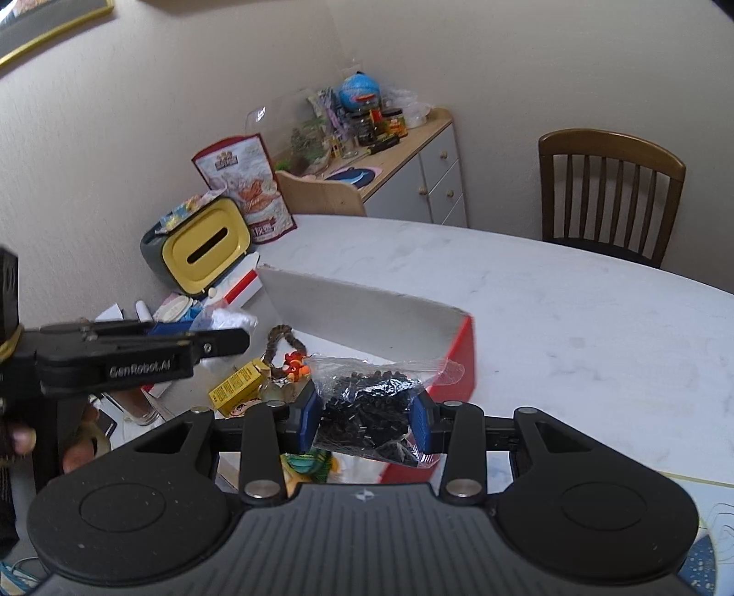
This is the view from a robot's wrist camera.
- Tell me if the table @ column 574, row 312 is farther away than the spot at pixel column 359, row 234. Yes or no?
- no
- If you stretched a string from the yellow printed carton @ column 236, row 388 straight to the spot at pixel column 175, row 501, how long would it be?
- About 35.7 cm, straight-line.
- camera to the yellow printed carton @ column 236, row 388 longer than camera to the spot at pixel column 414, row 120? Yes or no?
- no
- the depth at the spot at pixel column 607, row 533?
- Looks like 3.6 cm.
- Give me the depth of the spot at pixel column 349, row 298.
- I'd say 35.3 cm.
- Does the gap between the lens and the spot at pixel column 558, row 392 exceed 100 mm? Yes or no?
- yes
